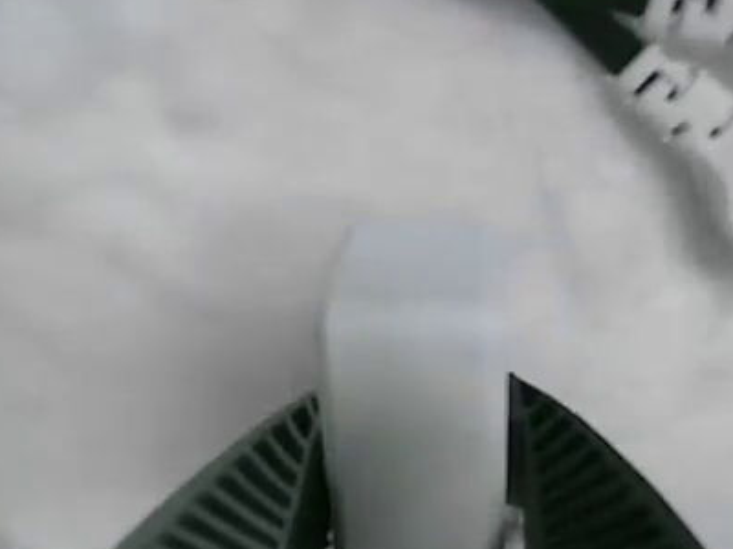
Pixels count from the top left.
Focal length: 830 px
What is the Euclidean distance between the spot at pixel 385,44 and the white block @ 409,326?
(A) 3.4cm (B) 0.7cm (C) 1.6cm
(A) 3.4cm
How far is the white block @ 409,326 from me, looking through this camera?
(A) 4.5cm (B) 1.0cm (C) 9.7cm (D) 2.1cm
(C) 9.7cm
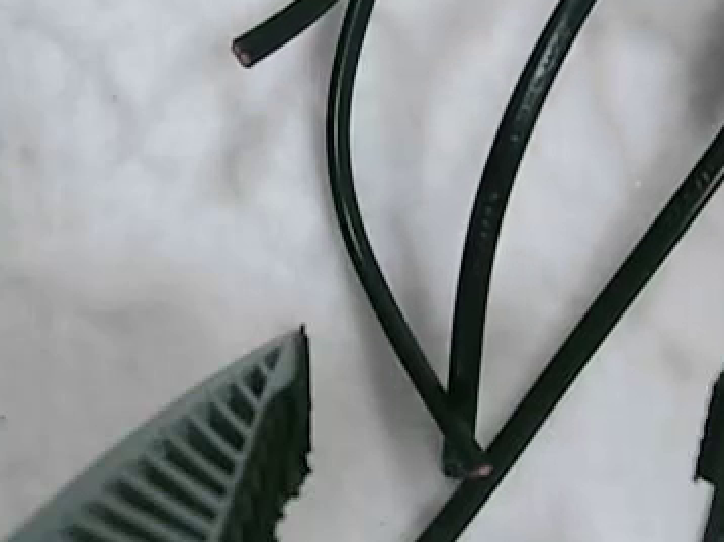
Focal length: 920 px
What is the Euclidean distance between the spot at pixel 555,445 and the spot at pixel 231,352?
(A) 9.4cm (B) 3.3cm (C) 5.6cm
(C) 5.6cm
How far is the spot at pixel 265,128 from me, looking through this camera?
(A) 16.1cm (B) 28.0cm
(A) 16.1cm
